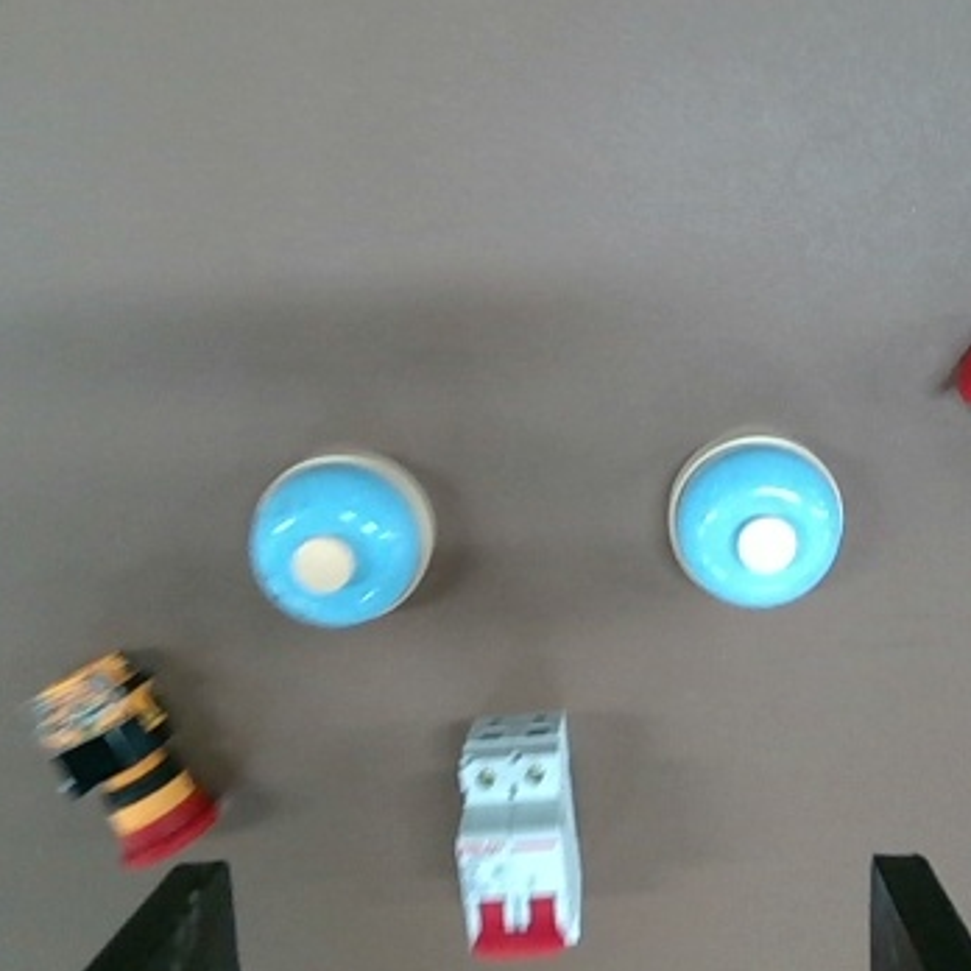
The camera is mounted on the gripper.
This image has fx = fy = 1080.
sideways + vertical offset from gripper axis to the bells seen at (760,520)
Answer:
59 millimetres to the right / 24 millimetres up.
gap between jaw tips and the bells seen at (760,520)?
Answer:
218 millimetres.
